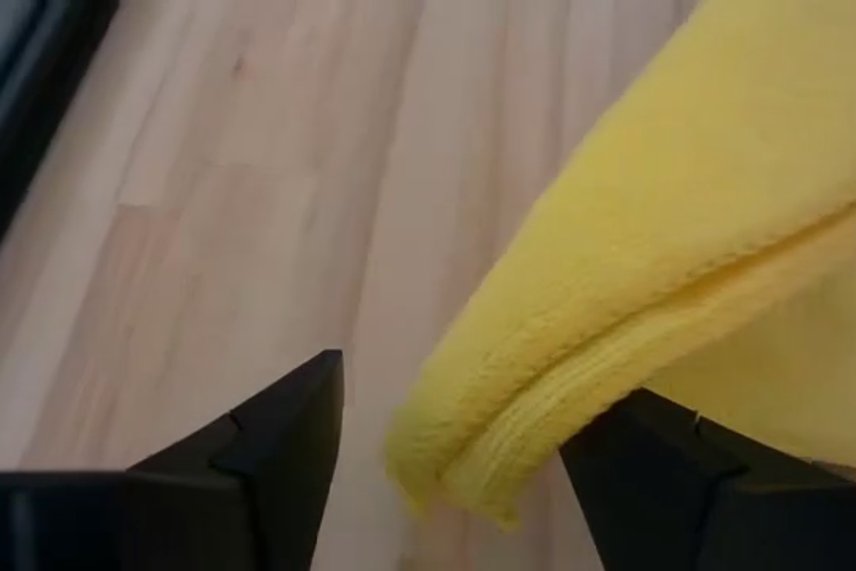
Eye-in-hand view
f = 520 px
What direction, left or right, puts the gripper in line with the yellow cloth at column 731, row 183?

right

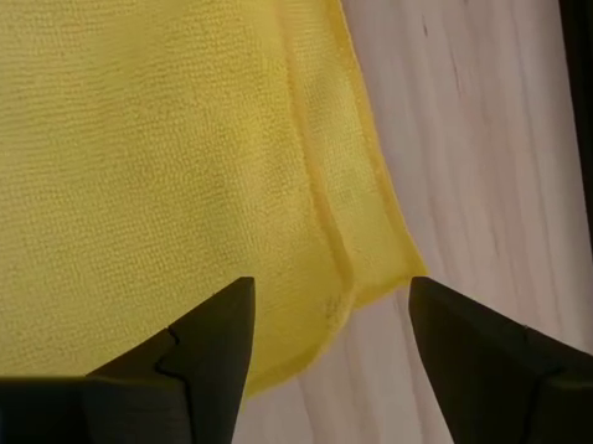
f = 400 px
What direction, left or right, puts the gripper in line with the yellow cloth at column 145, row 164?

left

